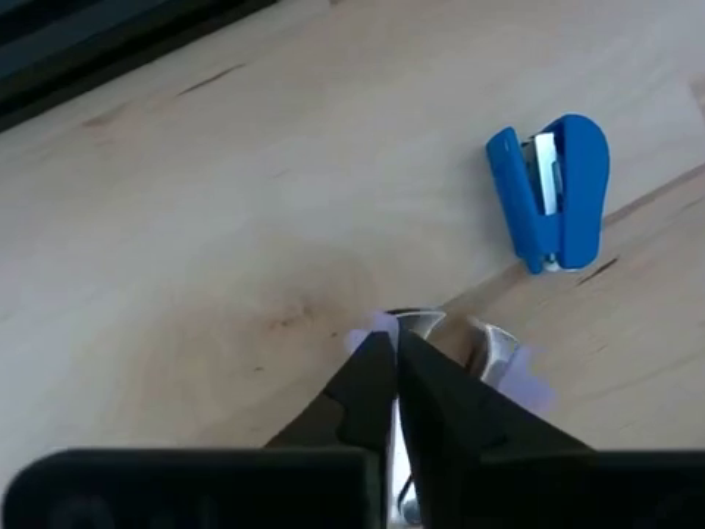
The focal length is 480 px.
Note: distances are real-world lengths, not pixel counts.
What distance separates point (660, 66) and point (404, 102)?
77 mm

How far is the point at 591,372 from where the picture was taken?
134 mm

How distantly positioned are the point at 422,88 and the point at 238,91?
0.165 ft

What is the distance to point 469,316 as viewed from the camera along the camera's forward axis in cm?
13.2

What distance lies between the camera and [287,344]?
0.127m

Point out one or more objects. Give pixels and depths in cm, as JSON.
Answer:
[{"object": "lavender stapler remover", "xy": [504, 359], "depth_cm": 12.8}, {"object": "blue stapler remover", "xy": [552, 191], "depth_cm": 11.9}]

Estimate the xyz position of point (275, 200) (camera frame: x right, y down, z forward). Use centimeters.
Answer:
(-2.1, -1.7, 12.8)

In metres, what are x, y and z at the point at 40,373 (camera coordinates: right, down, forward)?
(-0.081, 0.028, 0.122)

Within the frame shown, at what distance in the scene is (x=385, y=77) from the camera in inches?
5.18

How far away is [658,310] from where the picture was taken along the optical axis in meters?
0.136

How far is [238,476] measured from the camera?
35 mm

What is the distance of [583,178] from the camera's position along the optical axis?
0.118 metres

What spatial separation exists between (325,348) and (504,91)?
0.088 metres

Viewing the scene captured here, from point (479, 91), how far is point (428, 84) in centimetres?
1.5

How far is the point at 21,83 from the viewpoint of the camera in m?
0.109
